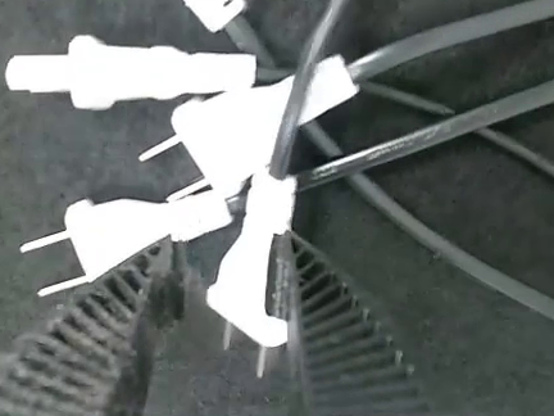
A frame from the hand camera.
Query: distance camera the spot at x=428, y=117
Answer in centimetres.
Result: 13.7cm
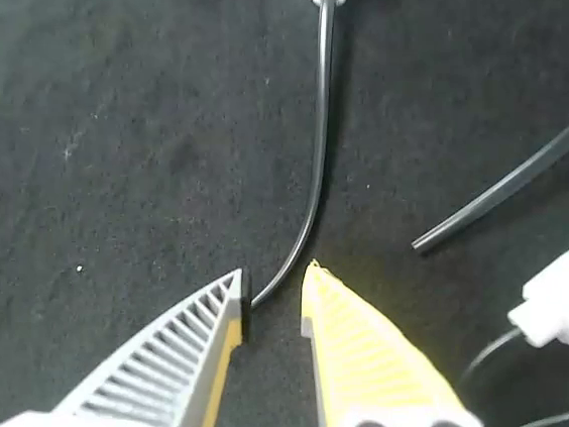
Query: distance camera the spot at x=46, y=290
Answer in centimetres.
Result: 18.3cm
